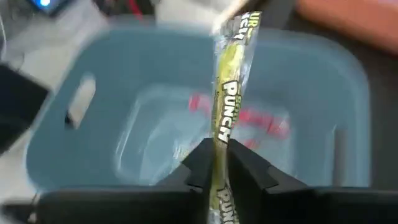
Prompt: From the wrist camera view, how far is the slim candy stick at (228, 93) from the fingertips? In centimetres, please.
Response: Approximately 3.1 cm.

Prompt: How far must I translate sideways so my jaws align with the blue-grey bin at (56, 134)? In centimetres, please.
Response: Left: 16.1 cm.

